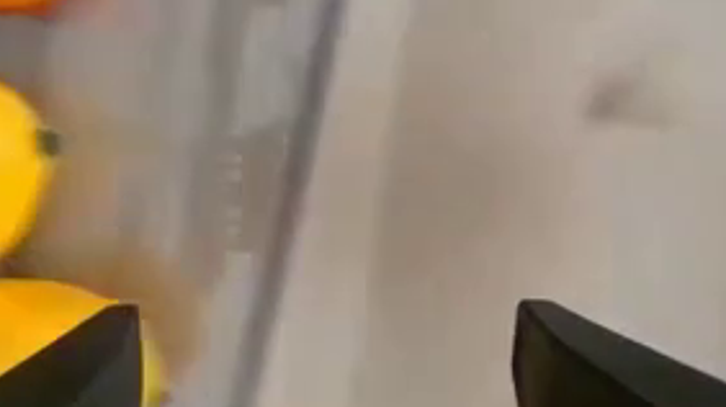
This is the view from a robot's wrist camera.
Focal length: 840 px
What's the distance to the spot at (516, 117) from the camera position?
around 22.0 centimetres
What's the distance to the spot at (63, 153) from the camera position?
around 22.3 centimetres
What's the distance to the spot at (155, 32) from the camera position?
around 21.9 centimetres
